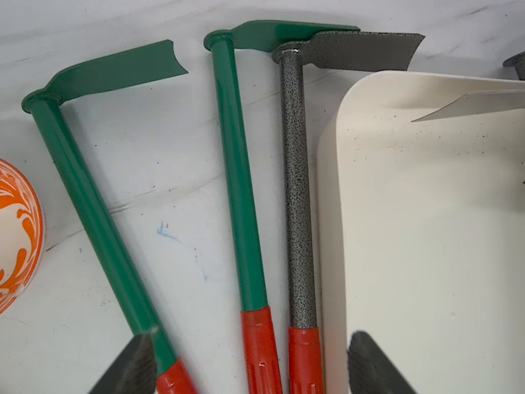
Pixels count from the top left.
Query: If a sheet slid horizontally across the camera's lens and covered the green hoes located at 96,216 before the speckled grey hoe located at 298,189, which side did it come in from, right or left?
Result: Left.
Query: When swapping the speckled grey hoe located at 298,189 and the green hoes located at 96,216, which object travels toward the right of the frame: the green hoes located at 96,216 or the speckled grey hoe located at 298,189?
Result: The green hoes.
